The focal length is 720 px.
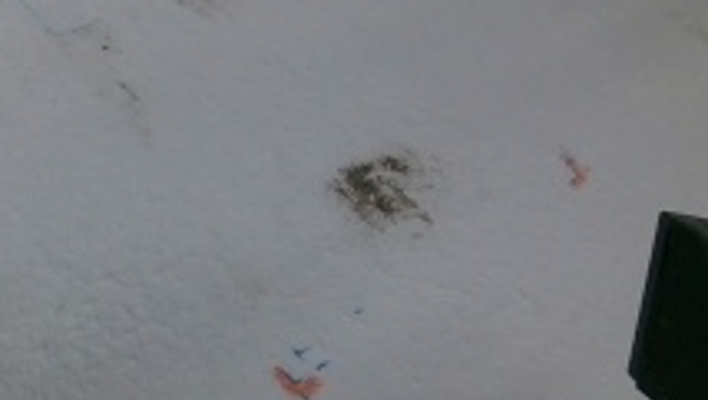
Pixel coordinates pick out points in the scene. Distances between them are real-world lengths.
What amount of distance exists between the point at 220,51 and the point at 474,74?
0.073 meters

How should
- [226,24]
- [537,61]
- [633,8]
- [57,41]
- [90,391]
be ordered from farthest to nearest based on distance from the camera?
1. [633,8]
2. [537,61]
3. [226,24]
4. [57,41]
5. [90,391]

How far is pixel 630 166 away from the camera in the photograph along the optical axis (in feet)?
0.679

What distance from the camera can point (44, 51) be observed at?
0.549 feet

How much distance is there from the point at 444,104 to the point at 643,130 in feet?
0.194

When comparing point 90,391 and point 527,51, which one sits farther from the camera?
point 527,51

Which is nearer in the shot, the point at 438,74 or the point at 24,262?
the point at 24,262

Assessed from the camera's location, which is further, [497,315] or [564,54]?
[564,54]

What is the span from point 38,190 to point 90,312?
0.031 meters

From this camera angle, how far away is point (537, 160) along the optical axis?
0.198 metres

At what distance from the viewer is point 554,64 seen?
0.737 ft

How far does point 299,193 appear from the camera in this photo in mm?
166

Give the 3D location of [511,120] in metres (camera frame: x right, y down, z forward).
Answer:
(0.041, -0.021, 0.204)

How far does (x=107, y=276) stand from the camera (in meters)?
0.138

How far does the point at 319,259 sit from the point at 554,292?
0.179 ft

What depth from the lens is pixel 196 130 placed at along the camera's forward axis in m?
0.167

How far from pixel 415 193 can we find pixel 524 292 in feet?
0.108

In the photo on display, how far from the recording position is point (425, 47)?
211 mm

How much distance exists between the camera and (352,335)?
5.85 inches

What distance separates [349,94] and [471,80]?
1.50 inches

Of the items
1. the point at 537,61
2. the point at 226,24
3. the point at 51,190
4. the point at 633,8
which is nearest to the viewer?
the point at 51,190

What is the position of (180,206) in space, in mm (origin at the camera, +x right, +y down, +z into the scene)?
(-38, 1, 153)

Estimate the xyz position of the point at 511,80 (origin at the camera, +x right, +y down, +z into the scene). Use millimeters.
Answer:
(43, -34, 214)
